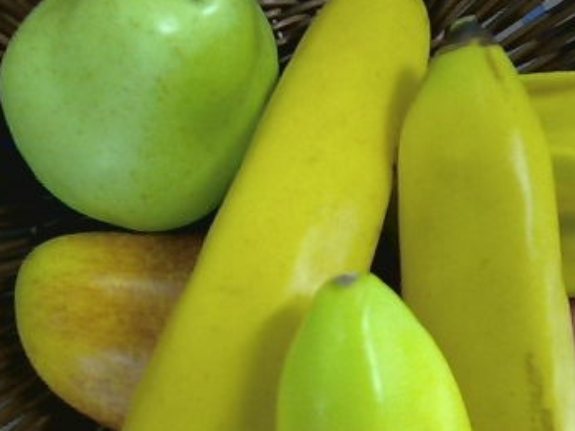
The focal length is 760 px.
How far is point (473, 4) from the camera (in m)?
0.252
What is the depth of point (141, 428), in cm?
16.0
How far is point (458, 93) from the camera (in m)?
0.171
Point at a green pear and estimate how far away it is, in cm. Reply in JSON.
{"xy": [141, 71], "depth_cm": 16.6}
